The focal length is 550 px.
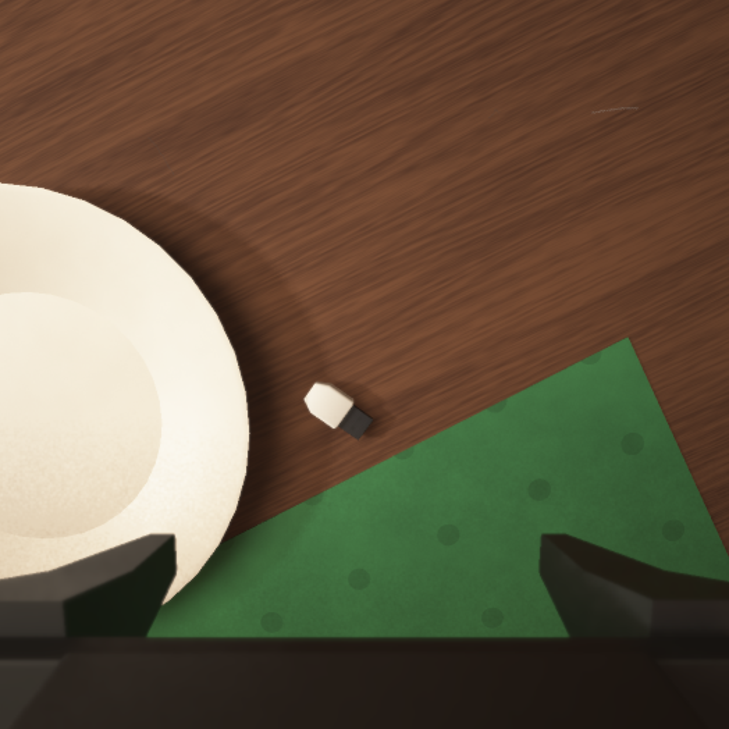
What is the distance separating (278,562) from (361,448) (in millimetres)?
70

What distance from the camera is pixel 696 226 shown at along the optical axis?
250mm

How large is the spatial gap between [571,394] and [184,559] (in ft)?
0.637

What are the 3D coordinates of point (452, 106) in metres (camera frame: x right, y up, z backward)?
(0.039, 0.113, -0.243)

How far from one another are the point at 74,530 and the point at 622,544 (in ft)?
0.870

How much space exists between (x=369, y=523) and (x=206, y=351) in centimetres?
11.3

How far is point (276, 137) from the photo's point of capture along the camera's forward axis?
0.244 metres

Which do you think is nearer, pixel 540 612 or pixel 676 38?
pixel 676 38

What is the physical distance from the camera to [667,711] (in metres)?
0.065

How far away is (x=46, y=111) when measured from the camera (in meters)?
0.241

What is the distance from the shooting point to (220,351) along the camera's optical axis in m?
0.234

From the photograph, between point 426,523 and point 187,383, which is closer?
point 187,383

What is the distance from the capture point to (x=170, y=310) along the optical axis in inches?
9.32

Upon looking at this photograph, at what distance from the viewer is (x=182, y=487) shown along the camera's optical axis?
251 millimetres

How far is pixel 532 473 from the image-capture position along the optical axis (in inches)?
10.35

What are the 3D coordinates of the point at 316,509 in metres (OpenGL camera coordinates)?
(-0.023, -0.070, -0.264)
